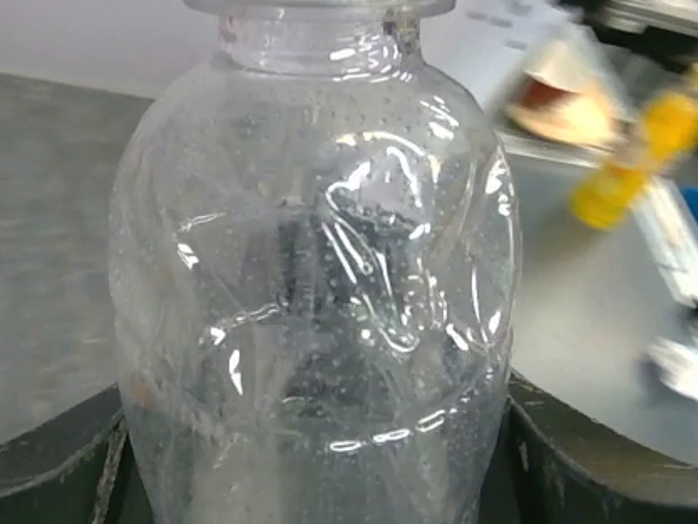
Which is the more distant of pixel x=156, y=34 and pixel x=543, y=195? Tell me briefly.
The more distant is pixel x=543, y=195.
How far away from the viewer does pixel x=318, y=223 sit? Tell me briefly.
The camera is 6.9 cm from pixel x=318, y=223.
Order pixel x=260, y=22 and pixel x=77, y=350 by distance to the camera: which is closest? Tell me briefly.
Pixel x=260, y=22 is in front.
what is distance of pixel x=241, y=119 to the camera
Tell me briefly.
Roughly 7.4 cm.
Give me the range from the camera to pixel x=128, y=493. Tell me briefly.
Its depth is about 9.1 cm.
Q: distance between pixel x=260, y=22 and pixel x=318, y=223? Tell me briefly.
roughly 2.3 cm
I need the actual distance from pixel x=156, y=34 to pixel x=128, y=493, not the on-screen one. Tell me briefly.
Around 70.0 cm.
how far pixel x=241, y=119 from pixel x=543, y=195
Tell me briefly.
80.1 cm
